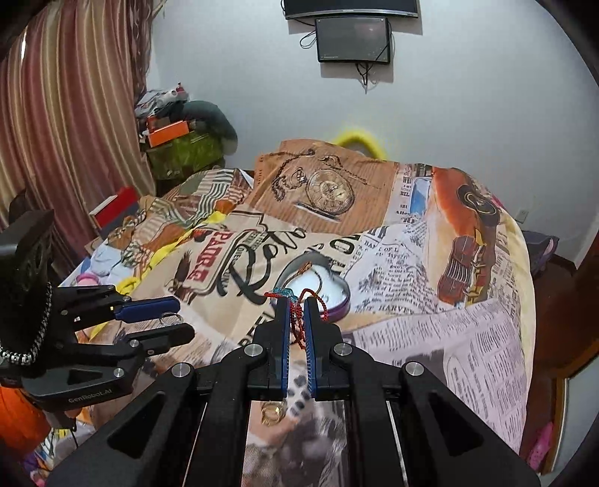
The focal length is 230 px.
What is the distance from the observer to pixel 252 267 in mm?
358

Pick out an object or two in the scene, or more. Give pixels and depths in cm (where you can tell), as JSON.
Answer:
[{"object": "wall screen", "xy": [354, 39]}, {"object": "red braided cord bracelet", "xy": [298, 304]}, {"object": "gold ring", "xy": [273, 412]}, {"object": "tin", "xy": [339, 300], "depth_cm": 28.5}]

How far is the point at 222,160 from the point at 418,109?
148.4 cm

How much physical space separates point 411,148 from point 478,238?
931 millimetres

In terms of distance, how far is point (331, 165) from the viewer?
616 mm

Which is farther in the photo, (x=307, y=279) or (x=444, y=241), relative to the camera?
(x=444, y=241)

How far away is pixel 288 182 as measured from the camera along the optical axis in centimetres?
57.8

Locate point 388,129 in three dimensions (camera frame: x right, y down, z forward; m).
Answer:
(0.550, -0.674, 1.108)

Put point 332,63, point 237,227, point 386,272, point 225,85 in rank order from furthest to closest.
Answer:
point 225,85
point 332,63
point 237,227
point 386,272

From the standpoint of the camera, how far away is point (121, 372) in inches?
3.68

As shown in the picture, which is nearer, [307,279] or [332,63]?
[307,279]

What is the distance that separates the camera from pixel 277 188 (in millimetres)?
577

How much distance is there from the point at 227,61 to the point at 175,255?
152.4 centimetres

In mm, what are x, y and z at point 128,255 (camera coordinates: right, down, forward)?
(-576, 28, 669)

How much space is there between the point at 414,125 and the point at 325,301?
1224 millimetres

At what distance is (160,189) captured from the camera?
1.622 meters

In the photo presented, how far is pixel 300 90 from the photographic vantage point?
1170 millimetres

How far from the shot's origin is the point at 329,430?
0.157 m
